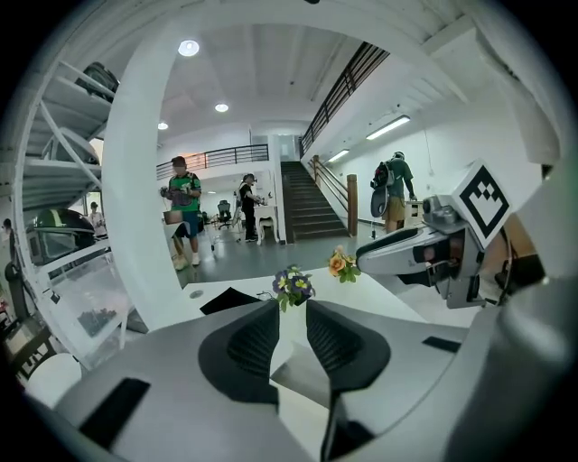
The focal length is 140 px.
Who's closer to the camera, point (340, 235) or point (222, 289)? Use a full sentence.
Of point (340, 235) and point (222, 289), the lower depth value goes to point (222, 289).
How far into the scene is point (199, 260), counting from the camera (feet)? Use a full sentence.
The camera sees point (199, 260) at a depth of 6.4 feet.
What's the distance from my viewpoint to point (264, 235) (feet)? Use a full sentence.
The picture puts point (264, 235) at a depth of 9.8 feet.
